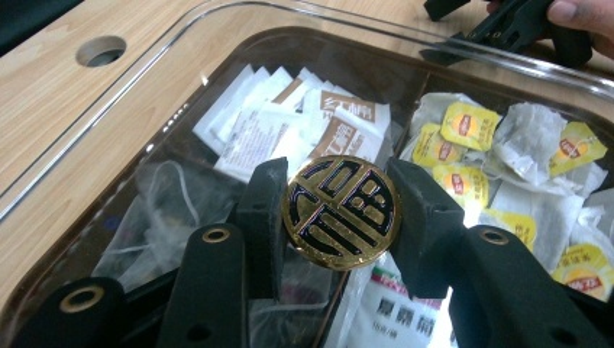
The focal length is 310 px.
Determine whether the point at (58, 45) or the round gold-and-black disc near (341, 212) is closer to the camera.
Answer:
The round gold-and-black disc near (341, 212)
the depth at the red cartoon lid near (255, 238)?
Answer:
Red cartoon lid not visible
